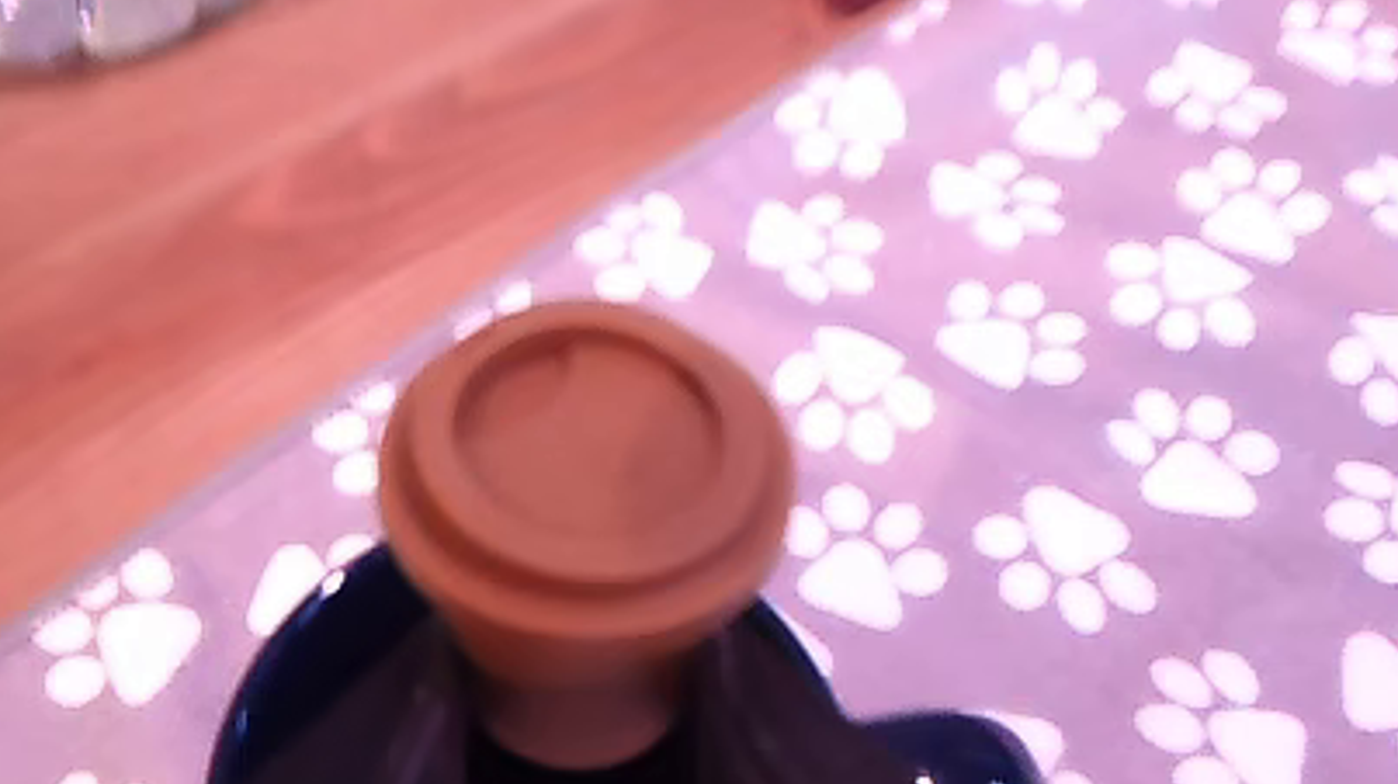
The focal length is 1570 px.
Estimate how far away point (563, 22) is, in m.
0.43
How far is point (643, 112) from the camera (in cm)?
40.6
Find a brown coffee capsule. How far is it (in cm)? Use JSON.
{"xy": [587, 470], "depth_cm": 10.9}
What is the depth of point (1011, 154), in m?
0.40
